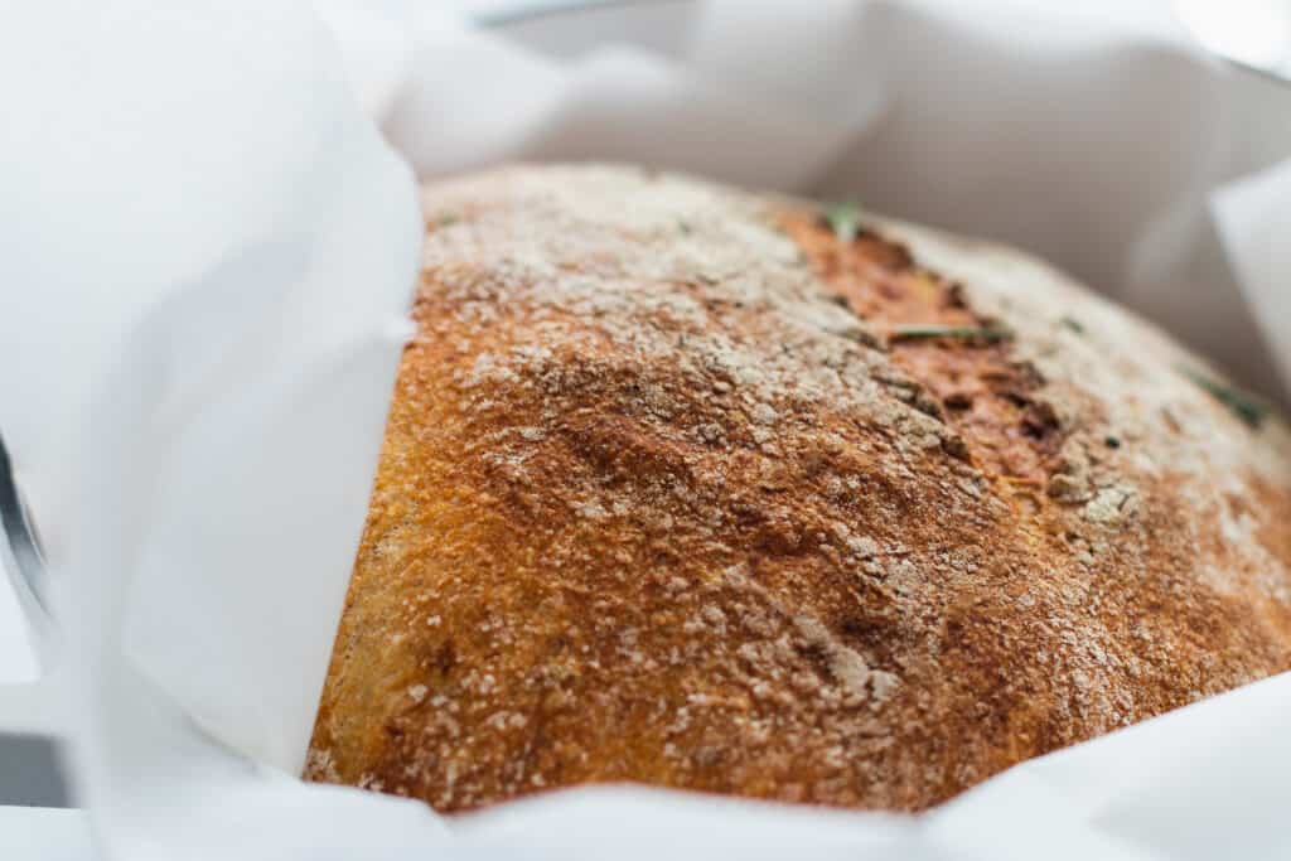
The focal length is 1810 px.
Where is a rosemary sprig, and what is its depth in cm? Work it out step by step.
Position in the image: (951, 333)
Edge pixels: (891, 332), (1013, 333)
Size in pixels = √((1013 − 891)² + (333 − 332)²) = 122 px
Real size ≈ 2.3 cm
Distance = focal length × real size / size in pixels = 1810 × 2.3 / 122 = 34.1 cm
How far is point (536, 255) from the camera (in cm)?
33.1
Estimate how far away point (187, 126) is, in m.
0.292
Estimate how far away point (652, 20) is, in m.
0.435
